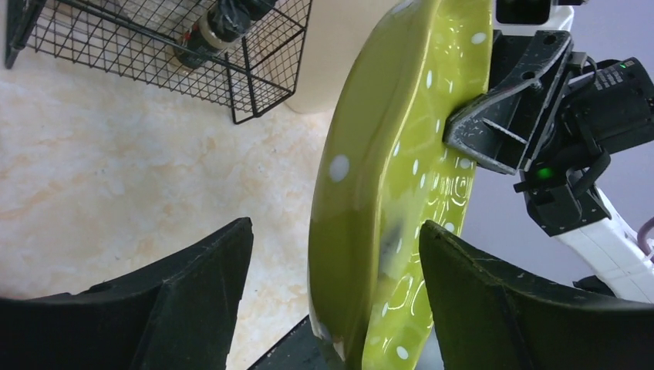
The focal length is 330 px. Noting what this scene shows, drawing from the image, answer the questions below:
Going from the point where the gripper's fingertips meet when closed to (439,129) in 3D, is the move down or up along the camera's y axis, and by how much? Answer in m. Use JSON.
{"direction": "up", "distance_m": 0.050}

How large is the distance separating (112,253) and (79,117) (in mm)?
140

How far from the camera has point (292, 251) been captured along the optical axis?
1.652 ft

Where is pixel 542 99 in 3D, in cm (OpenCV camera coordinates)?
(14.2, -5.8, 22.2)

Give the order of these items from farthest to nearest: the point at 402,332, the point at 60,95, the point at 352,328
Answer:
1. the point at 60,95
2. the point at 402,332
3. the point at 352,328

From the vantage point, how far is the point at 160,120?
0.398 meters

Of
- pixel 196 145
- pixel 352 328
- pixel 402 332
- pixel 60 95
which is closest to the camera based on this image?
pixel 352 328

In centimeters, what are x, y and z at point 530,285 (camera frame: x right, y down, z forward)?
(4.6, 2.3, 7.7)

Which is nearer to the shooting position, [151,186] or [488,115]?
[488,115]

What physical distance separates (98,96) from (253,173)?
207 millimetres

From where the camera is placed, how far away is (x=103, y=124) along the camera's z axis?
13.64 inches

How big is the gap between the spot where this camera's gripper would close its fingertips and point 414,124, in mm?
62

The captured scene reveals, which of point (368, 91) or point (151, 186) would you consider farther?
point (151, 186)

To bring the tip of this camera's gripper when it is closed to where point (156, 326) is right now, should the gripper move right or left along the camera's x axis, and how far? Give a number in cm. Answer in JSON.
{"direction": "left", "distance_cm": 3.8}

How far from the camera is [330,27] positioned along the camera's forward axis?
48.7cm

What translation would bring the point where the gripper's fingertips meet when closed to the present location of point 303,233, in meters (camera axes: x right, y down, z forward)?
(-0.046, 0.059, 0.384)

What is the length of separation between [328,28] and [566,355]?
0.508 metres

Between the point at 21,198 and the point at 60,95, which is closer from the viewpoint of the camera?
the point at 21,198

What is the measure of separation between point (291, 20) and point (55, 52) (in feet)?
0.839

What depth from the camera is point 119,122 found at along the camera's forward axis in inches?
14.13

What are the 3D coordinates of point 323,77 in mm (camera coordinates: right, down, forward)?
(-14, -172, 531)

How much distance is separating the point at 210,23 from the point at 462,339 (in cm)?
36.3

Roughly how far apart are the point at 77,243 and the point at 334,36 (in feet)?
1.332

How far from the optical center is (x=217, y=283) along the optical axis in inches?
4.22

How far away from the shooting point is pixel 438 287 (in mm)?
120

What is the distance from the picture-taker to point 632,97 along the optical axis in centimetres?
26.0

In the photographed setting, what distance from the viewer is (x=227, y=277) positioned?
116 millimetres
